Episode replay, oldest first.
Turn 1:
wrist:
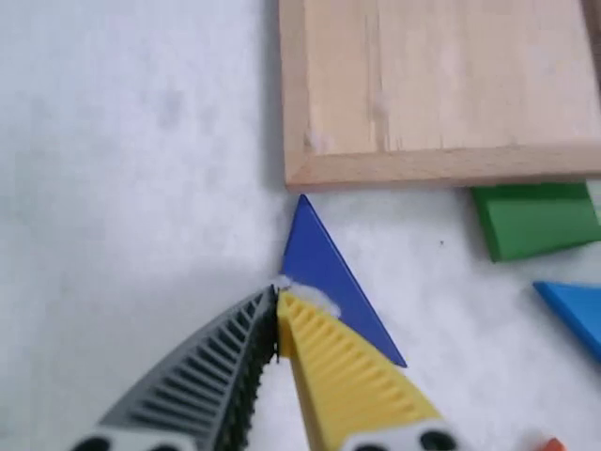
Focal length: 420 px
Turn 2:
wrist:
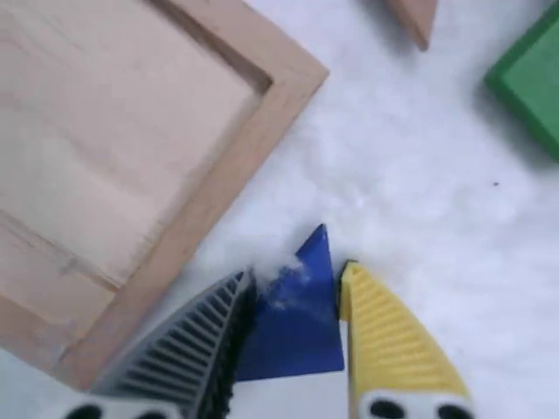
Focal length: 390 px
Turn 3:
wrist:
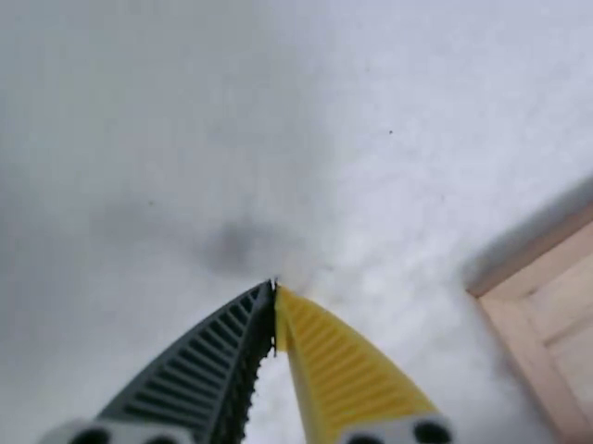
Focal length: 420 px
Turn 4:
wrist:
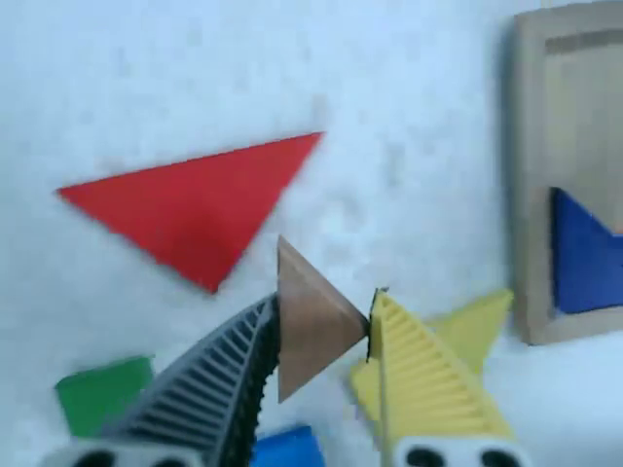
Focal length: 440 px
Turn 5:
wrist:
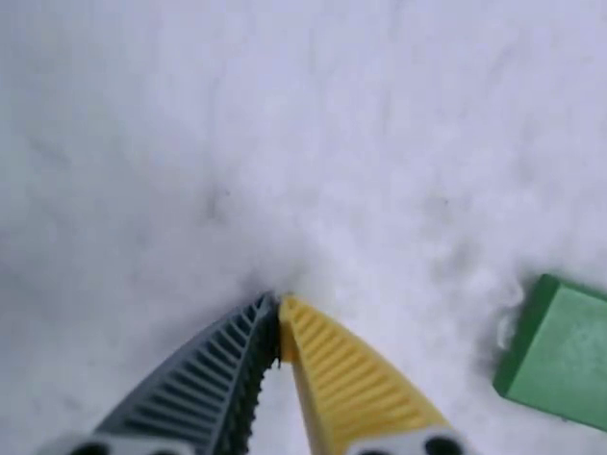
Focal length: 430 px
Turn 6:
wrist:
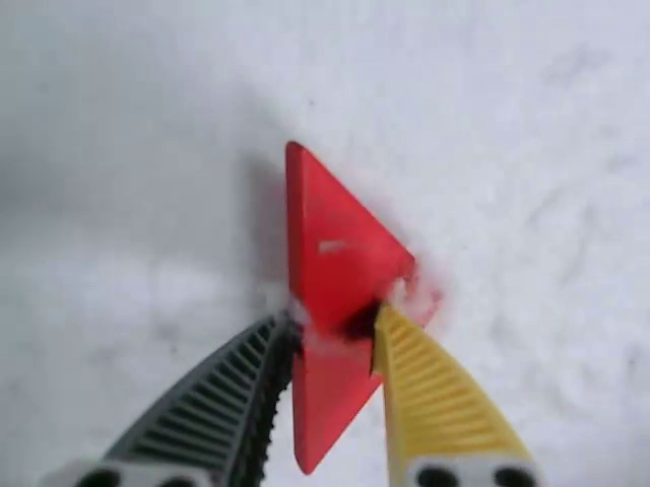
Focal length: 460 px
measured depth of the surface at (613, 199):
10.6 cm.
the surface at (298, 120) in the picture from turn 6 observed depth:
9.8 cm.
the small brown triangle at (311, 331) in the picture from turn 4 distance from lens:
11.8 cm.
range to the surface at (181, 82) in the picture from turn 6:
9.3 cm.
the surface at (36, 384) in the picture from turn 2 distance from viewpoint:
15.0 cm.
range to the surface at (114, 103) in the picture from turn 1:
17.5 cm.
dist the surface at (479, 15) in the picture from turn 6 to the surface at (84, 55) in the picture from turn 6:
7.7 cm.
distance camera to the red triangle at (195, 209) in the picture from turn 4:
16.7 cm.
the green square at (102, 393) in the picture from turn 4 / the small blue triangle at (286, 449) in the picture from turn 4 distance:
7.8 cm.
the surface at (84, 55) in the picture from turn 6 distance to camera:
9.1 cm.
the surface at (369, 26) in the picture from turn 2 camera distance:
9.8 cm.
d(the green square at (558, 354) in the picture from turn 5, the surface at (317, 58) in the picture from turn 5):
9.8 cm.
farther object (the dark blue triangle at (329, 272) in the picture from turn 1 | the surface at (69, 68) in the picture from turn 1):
The surface at (69, 68) in the picture from turn 1.
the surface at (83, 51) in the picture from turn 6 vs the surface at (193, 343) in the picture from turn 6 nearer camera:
The surface at (83, 51) in the picture from turn 6.
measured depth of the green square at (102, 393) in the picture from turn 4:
17.7 cm.
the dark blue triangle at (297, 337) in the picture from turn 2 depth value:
12.1 cm.
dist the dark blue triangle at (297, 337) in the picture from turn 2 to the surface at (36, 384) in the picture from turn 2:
10.6 cm.
